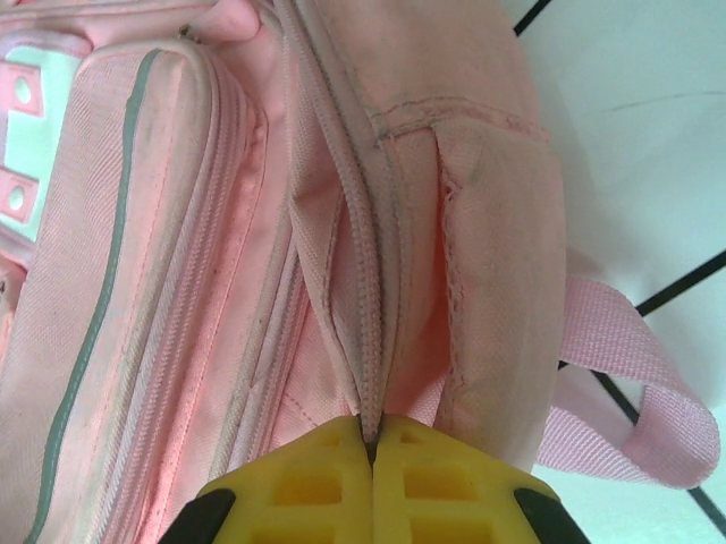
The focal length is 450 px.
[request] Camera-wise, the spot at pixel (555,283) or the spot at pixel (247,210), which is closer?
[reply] The spot at pixel (555,283).
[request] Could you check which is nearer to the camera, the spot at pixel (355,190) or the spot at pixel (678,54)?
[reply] The spot at pixel (355,190).
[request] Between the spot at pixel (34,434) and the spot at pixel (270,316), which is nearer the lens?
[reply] The spot at pixel (270,316).
